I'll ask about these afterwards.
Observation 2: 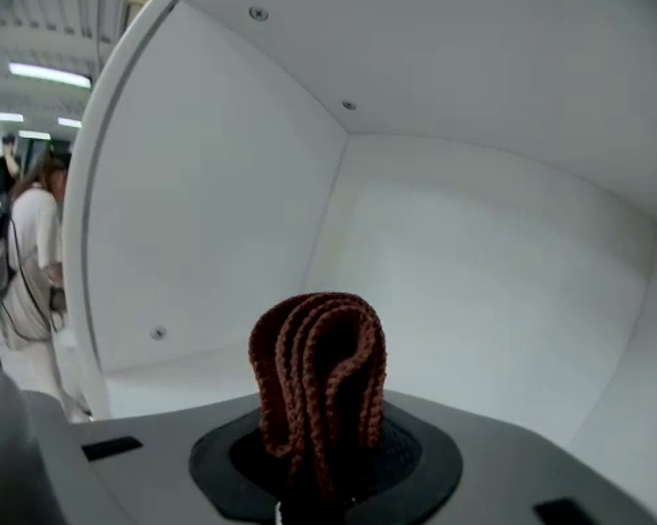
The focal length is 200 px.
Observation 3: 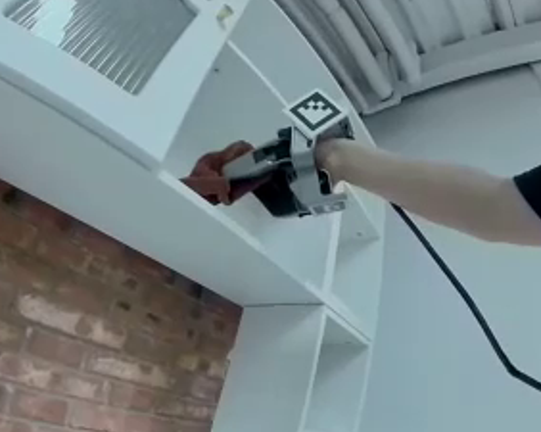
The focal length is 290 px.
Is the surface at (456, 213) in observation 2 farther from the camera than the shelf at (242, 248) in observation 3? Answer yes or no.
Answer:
No.
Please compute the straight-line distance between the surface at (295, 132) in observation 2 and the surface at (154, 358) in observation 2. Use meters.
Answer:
0.274
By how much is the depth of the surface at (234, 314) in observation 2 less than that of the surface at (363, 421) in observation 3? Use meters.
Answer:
0.680
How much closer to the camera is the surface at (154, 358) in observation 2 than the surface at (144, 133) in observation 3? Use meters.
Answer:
0.170
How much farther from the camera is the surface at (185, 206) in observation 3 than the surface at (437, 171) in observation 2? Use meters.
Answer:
0.187
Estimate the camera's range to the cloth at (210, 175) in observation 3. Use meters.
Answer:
0.435
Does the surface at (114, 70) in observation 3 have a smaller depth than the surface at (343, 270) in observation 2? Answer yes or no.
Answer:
No.
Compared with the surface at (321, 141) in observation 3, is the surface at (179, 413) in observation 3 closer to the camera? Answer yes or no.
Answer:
No.
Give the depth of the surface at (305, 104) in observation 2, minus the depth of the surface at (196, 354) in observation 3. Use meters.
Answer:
-0.461
